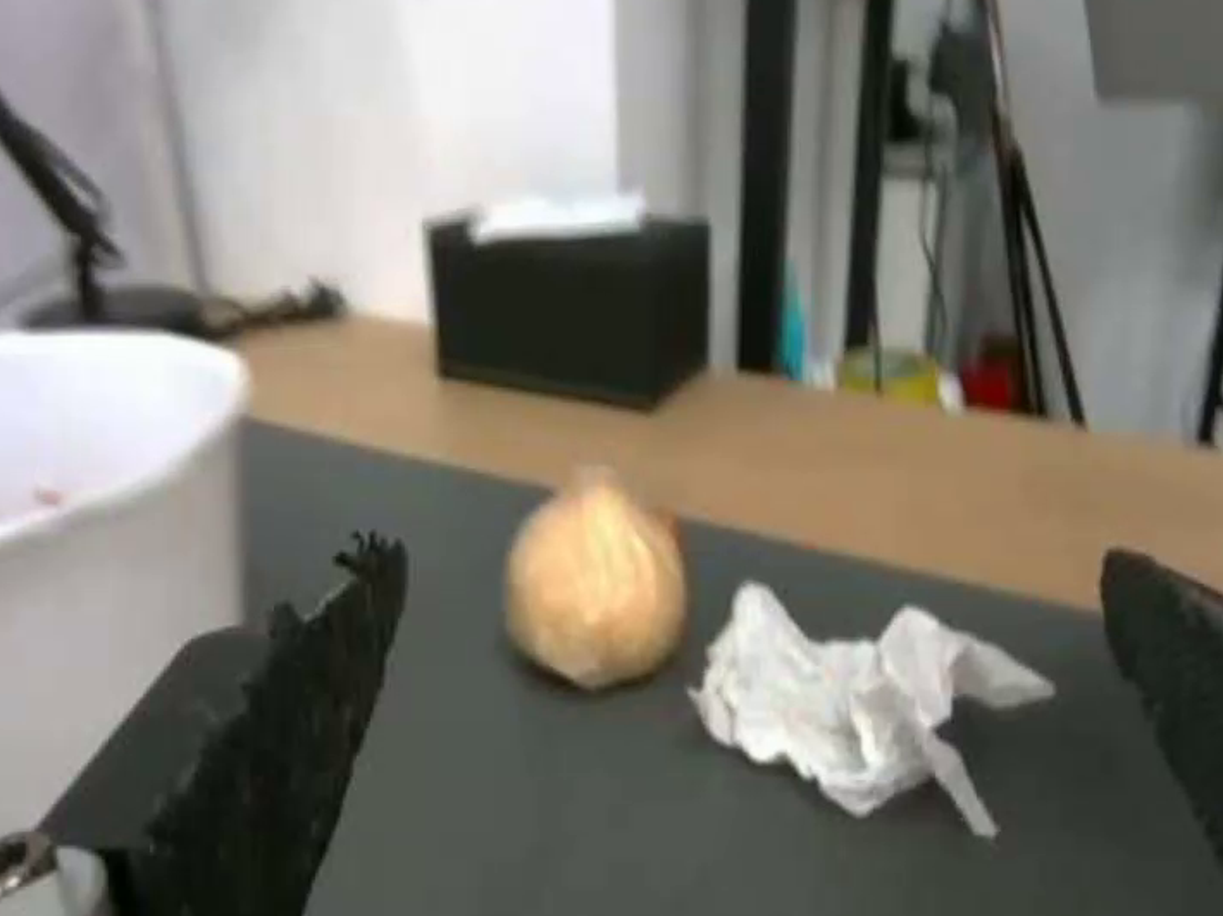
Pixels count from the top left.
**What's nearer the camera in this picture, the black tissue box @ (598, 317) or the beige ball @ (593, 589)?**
the beige ball

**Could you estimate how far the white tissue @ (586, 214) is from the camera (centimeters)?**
65.6 centimeters

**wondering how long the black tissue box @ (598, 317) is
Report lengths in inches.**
9.0 inches

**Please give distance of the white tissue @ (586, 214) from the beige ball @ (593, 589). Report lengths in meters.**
0.383 meters

